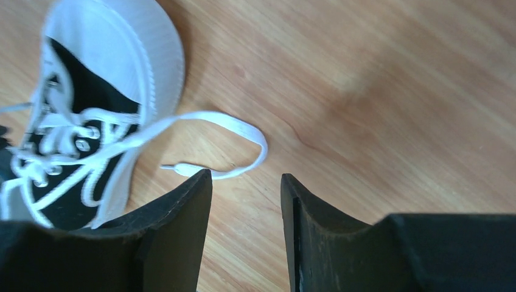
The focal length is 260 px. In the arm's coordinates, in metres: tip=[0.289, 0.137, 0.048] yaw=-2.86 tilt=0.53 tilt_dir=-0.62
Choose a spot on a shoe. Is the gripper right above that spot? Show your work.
Shoe: at (104, 98)
Where the gripper would land: (265, 147)
Gap right in the image ≈ -0.089 m
Gap up in the image ≈ 0.038 m
Image right, in the arm's axes = (cos(yaw), sin(yaw)) = (cos(-2.86), sin(-2.86)) = (-0.961, -0.278)
Image up, in the arm's axes = (-sin(yaw), cos(yaw)) = (0.278, -0.961)
Move = gap right × image right + gap up × image up = -0.089 × (-0.961, -0.278) + 0.038 × (0.278, -0.961) = (0.096, -0.012) m
New position = tip + move = (0.289, 0.137) + (0.096, -0.012) = (0.385, 0.125) m
Distance to move = √(0.096² + (-0.012)²) = 0.097 m
Lined up (within 0.02 m)? 0.097 ≥ 0.02, so no
